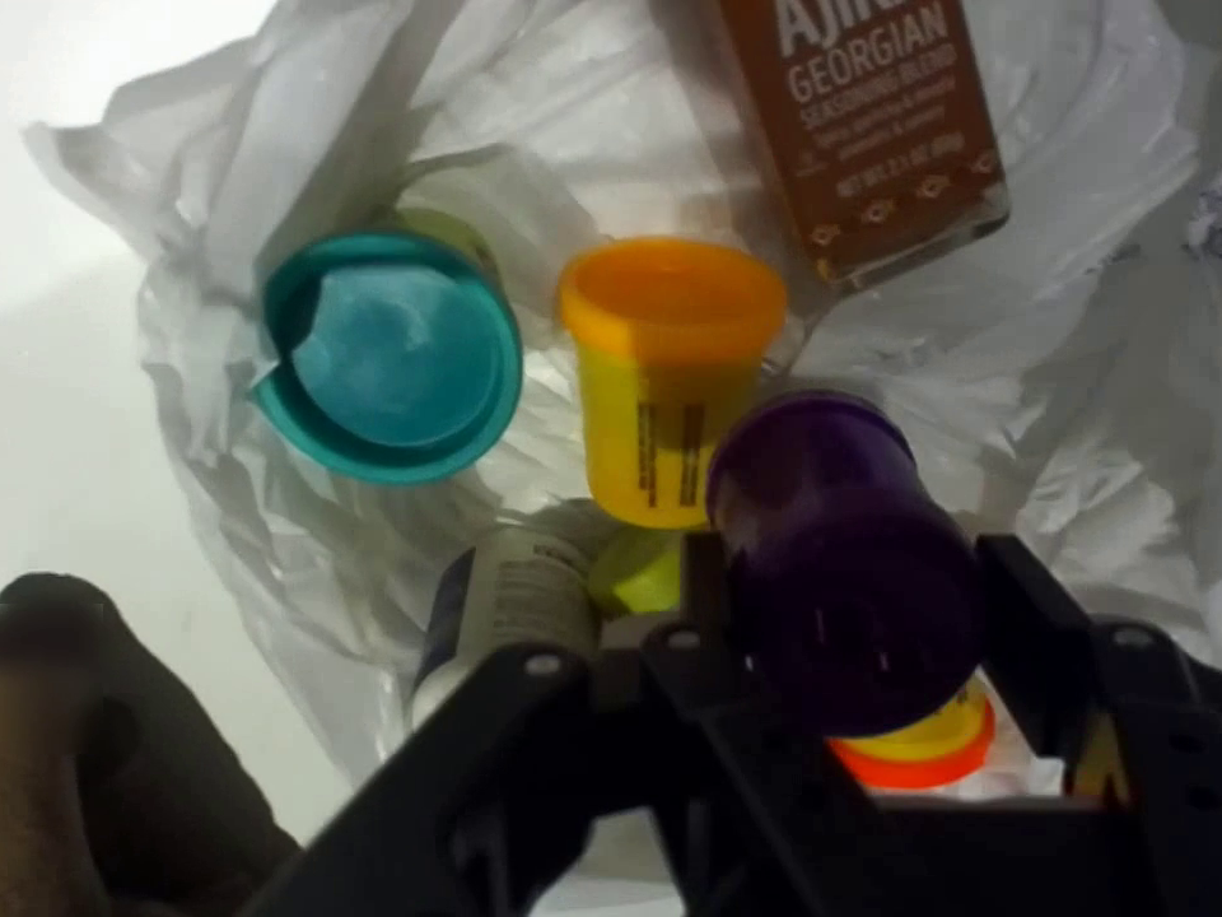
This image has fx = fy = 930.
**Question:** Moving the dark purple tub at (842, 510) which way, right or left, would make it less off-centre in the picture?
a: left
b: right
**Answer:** a

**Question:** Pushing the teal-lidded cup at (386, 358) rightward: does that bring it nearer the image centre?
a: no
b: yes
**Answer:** b

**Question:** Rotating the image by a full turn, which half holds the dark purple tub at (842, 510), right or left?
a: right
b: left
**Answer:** a

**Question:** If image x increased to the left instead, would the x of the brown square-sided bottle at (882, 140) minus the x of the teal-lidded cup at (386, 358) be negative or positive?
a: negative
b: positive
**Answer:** a

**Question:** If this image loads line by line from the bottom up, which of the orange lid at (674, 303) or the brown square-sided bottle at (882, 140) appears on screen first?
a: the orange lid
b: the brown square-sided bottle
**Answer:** a

